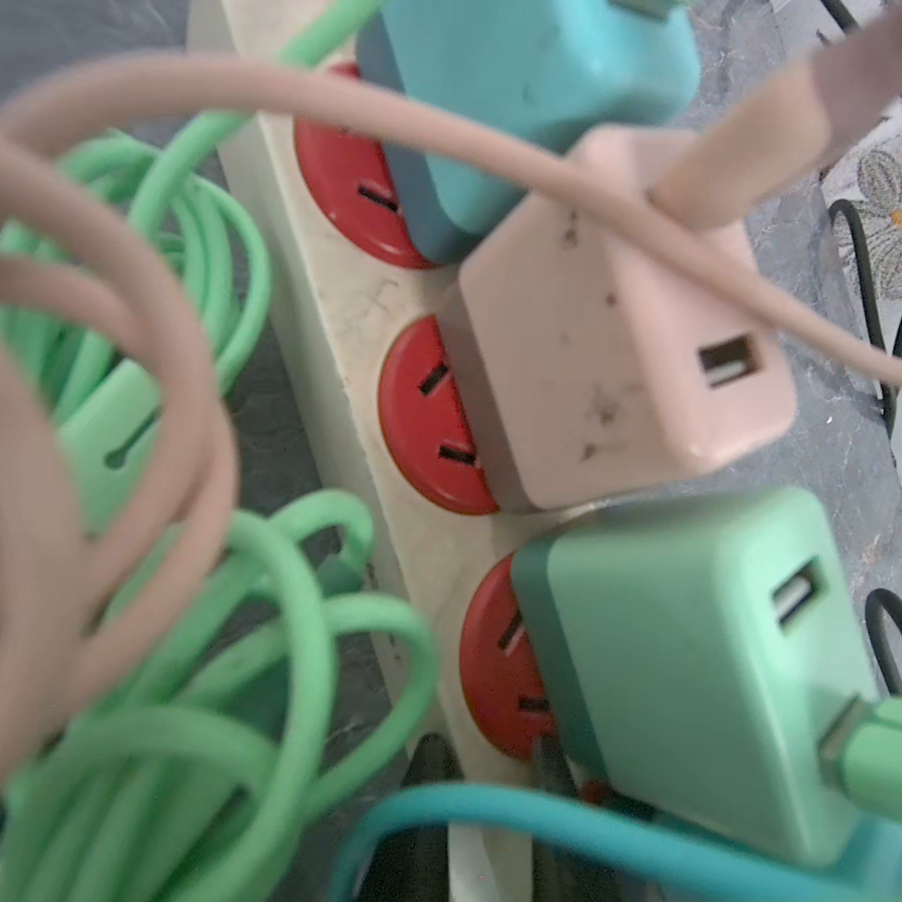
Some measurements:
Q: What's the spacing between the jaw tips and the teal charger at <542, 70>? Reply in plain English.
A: The gap from the gripper tips to the teal charger at <542, 70> is around 10.3 centimetres.
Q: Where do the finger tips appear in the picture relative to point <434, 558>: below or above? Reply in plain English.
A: The finger tips appear below point <434, 558> in the picture.
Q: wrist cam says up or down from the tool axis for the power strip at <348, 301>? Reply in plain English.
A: In this camera frame, the fingers aim at the power strip at <348, 301> once they move up.
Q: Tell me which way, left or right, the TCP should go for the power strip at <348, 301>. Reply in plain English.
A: To line up with the power strip at <348, 301>, the gripper must shift left.
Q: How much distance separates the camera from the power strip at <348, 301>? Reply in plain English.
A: Seen from the camera, the power strip at <348, 301> lies at a depth of 8.8 centimetres.
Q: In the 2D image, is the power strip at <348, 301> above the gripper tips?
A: Yes.
